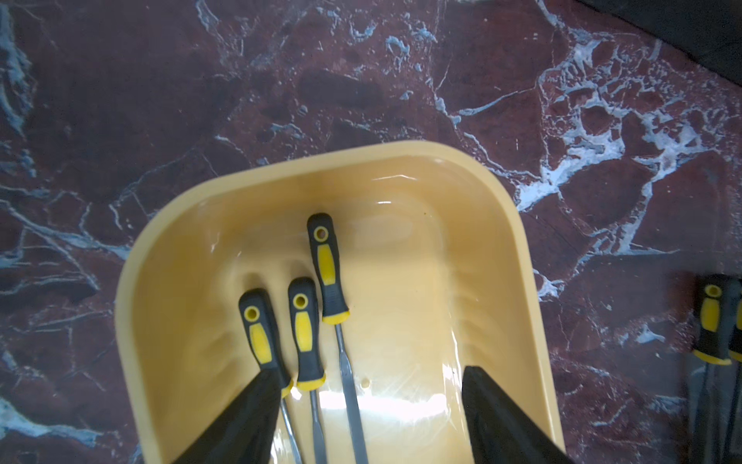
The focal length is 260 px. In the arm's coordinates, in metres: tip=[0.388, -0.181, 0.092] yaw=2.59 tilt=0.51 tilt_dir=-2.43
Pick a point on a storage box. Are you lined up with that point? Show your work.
Storage box: at (402, 156)
Spot straight below the gripper: (352, 317)
Offset right in the image ~ 0.015 m
Offset up in the image ~ 0.079 m
Image right, in the arm's axes = (cos(yaw), sin(yaw)) = (cos(2.59), sin(2.59)) = (-0.852, 0.524)
Image up, in the arm's axes = (-sin(yaw), cos(yaw)) = (-0.524, -0.852)
Move = offset right * image right + offset up * image up = 0.015 * (-0.852, 0.524) + 0.079 * (-0.524, -0.852) = (-0.054, -0.059) m
Target = tip + move = (0.388, -0.181) + (-0.054, -0.059) = (0.334, -0.240) m
Distance to move = sqrt((-0.054)**2 + (-0.059)**2) = 0.080 m
Lined up (within 0.02 m)? 0.080 >= 0.02, so no
